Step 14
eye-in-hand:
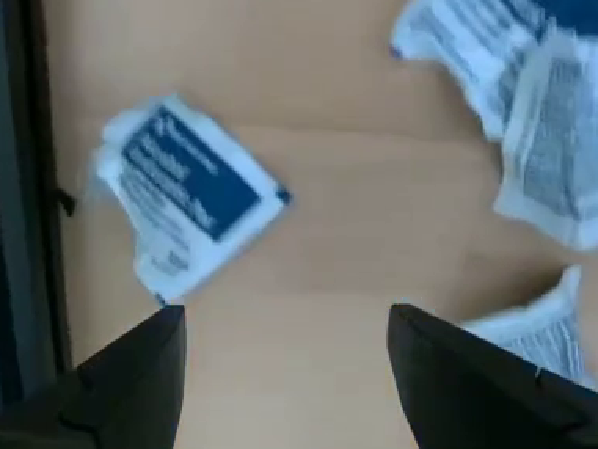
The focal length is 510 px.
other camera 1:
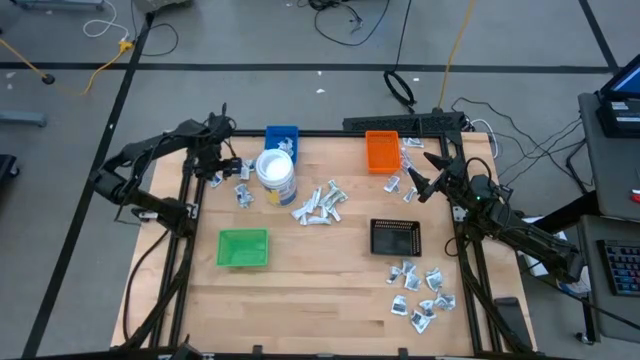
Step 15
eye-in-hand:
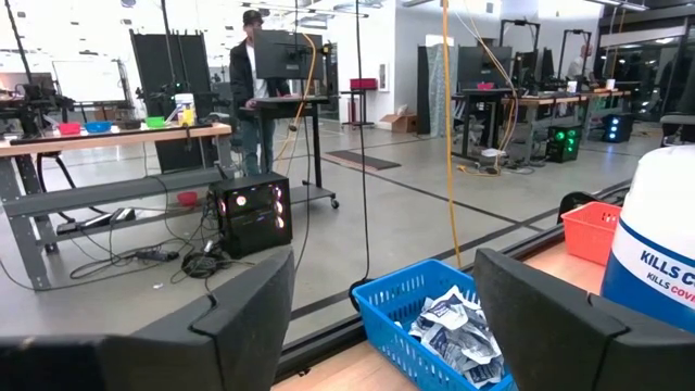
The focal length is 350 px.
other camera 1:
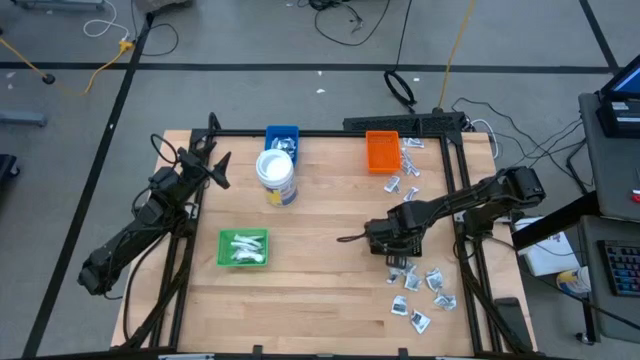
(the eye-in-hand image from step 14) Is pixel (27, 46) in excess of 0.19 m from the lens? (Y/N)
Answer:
N
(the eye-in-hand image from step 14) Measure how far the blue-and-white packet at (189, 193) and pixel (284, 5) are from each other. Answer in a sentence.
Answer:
Pixel (284, 5) lies at a distance from the blue-and-white packet at (189, 193) of about 0.051 m.
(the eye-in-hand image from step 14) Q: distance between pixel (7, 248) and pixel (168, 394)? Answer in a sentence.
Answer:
The direct distance between pixel (7, 248) and pixel (168, 394) works out to 0.061 m.
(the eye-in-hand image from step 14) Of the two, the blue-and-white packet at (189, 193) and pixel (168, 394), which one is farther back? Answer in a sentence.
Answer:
Of the blue-and-white packet at (189, 193) and pixel (168, 394), the camera is farther from the blue-and-white packet at (189, 193).
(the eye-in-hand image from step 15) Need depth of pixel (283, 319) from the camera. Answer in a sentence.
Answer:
The picture puts pixel (283, 319) at a depth of 0.094 m.
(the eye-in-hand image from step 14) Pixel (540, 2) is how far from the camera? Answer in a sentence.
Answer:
Relative to the camera, pixel (540, 2) sits at a depth of 0.118 m.
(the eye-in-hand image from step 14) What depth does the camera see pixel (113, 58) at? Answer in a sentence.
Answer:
Pixel (113, 58) sits 0.119 m from the camera.
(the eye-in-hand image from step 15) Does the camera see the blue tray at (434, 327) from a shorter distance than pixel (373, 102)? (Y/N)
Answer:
Y
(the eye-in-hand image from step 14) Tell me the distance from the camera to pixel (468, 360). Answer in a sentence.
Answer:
Relative to the camera, pixel (468, 360) sits at a depth of 0.080 m.
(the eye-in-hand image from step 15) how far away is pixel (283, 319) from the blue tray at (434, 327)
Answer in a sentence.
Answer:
The straight-line distance between the blue tray at (434, 327) and pixel (283, 319) is 0.249 m.
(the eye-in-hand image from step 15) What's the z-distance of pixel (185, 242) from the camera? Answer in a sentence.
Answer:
Measured from the camera, pixel (185, 242) is 2.347 m away.
